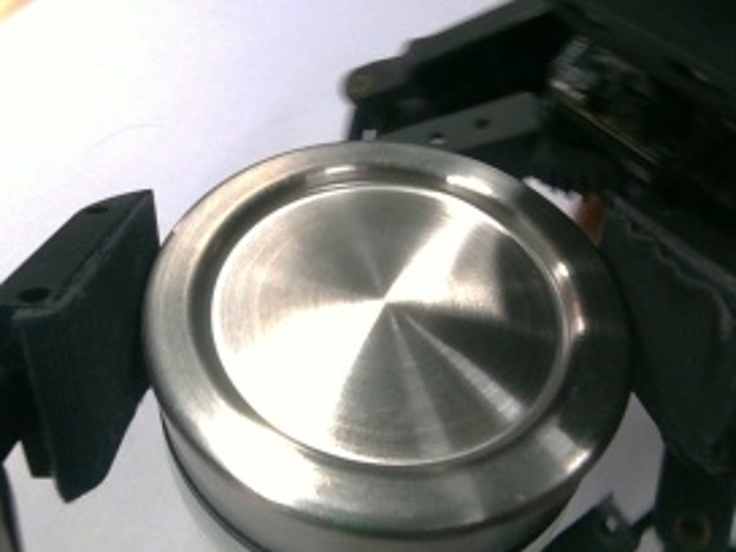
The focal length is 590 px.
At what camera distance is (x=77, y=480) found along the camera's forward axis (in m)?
0.077

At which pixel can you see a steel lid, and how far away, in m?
(382,353), 0.081 m

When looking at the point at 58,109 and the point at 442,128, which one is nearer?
the point at 442,128

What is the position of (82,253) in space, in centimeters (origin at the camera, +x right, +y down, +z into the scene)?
(-4.0, -0.3, 8.1)

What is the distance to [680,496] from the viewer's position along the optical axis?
0.091 m

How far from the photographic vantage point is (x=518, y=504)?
0.071 meters

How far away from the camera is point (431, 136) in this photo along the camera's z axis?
13.2 centimetres

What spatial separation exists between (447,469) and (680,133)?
7.8 centimetres

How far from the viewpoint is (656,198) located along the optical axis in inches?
3.81

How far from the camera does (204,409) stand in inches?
2.92

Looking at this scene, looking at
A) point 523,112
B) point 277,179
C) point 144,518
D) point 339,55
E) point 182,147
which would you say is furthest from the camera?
point 339,55

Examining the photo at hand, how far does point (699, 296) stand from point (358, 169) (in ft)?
0.177

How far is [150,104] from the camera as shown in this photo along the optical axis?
33.9 centimetres

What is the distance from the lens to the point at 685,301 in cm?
8.4

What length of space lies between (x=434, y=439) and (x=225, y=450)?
0.026 meters

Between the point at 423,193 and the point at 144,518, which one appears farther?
the point at 144,518

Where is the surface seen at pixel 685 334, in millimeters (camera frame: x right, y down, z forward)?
(44, 8, 84)
